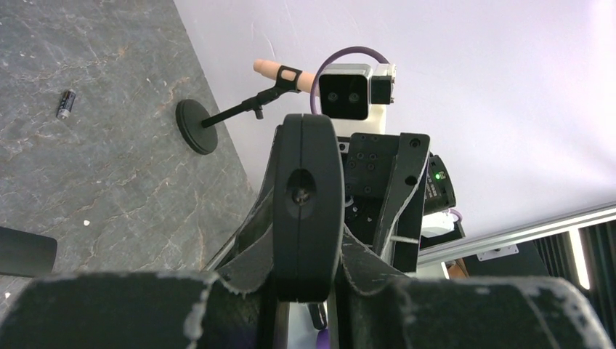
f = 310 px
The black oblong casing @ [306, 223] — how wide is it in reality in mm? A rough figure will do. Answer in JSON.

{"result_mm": 16}

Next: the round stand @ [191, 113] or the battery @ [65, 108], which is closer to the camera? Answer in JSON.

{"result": "battery"}

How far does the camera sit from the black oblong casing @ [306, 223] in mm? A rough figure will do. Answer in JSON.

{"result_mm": 70}

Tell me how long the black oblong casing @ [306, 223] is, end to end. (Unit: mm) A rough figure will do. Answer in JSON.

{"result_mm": 44}

